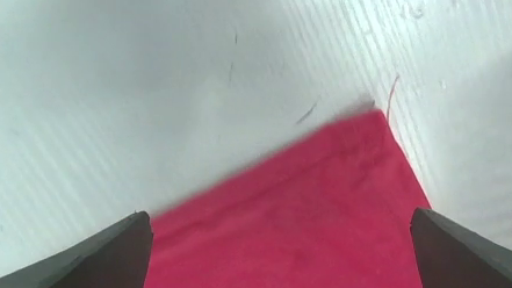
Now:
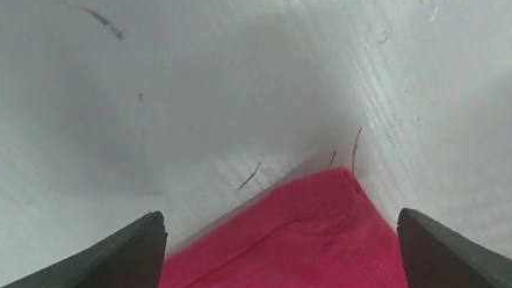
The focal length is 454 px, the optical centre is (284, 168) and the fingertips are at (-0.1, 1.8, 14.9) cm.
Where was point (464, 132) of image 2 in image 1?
[475, 98]
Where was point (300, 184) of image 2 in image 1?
[345, 123]
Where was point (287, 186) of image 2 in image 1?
[335, 124]
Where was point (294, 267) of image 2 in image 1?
[332, 196]
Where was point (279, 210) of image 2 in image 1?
[326, 144]
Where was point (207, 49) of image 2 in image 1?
[290, 9]
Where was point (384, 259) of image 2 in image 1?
[405, 200]
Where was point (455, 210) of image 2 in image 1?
[463, 166]
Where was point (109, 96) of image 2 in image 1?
[213, 36]
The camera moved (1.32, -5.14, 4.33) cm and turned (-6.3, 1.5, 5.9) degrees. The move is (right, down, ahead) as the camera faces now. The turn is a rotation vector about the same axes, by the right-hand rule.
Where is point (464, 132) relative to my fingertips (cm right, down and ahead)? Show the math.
In image 1: (475, 98)
Lens distortion: small
Corrected for the turn = (475, 98) rotated by (6.3, -1.5, -5.9) degrees = (455, 28)
Shift in y = 28 − 132 = -104 px
Pixels from centre = 28 − 168 = -140 px
Depth = (focal length × move down − pixels from centre × move ahead) ÷ shift = (454 × (-5.14) − (-140) × 4.33) ÷ (-104) = (-2333.56 − (-606.2)) ÷ (-104) = -1727.36 ÷ (-104) = 16.6 cm
Right of the camera = (x − centre x) × depth ÷ focal length = (464 − 284) × 16.6 ÷ 454 = 6.6 cm
Down from the camera = (y − centre y) × depth ÷ focal length = (132 − 168) × 16.6 ÷ 454 = -1.3 cm
Offset = (right, down, depth) − fingertips = (6.6, -1.3, 16.6) − (-0.1, 1.8, 14.9) = (6.7, -3.1, 1.7) cm
Between the fingers? no
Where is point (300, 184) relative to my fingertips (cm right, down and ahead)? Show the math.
In image 1: (345, 123)
Lens distortion: small
Corrected for the turn = (345, 123) rotated by (6.3, -1.5, -5.9) degrees = (326, 67)
Shift in y = 67 − 184 = -117 px
Pixels from centre = 67 − 168 = -101 px
Depth = (focal length × move down − pixels from centre × move ahead) ÷ shift = (454 × (-5.14) − (-101) × 4.33) ÷ (-117) = (-2333.56 − (-437.33)) ÷ (-117) = -1896.23 ÷ (-117) = 16.2 cm
Right of the camera = (x − centre x) × depth ÷ focal length = (300 − 284) × 16.2 ÷ 454 = 0.6 cm
Down from the camera = (y − centre y) × depth ÷ focal length = (184 − 168) × 16.2 ÷ 454 = 0.6 cm
Offset = (right, down, depth) − fingertips = (0.6, 0.6, 16.2) − (-0.1, 1.8, 14.9) = (0.7, -1.2, 1.3) cm
Between the fingers? no
